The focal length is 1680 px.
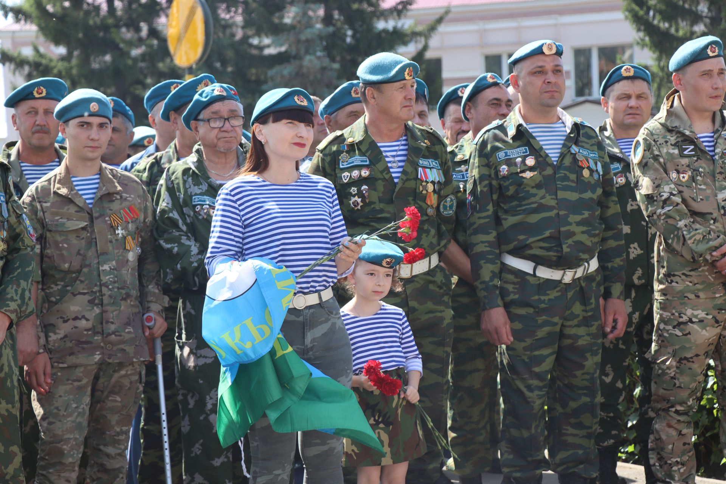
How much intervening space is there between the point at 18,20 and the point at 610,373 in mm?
37134

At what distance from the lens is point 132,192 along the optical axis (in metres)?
9.97

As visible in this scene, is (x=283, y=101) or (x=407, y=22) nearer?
(x=283, y=101)

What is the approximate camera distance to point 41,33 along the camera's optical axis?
1810 inches

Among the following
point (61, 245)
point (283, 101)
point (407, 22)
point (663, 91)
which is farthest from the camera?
point (407, 22)

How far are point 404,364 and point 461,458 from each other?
6.35 feet

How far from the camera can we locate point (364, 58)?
4334 centimetres

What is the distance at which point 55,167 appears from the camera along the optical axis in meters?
11.2

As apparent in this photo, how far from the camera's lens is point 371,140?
1002cm

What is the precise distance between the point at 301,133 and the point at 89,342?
228cm

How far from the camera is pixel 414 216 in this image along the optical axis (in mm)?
8164

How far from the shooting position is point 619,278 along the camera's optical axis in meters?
10.5

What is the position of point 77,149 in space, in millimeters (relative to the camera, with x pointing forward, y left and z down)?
(9656, 1639, -528)

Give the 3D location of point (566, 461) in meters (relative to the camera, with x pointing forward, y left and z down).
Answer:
(9.93, -1.20, 1.29)

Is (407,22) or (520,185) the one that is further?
(407,22)

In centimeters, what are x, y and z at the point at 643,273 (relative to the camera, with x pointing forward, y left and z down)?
(1134, -189, 21)

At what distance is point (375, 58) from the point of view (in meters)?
10.1

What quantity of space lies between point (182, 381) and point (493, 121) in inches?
138

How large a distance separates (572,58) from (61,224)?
47052 millimetres

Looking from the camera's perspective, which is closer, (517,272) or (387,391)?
(387,391)

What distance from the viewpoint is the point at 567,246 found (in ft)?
32.2

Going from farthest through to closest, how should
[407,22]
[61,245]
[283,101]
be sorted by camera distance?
1. [407,22]
2. [61,245]
3. [283,101]

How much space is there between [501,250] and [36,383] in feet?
9.58
